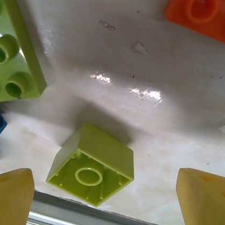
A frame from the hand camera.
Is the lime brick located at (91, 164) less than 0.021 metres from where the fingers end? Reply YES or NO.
YES
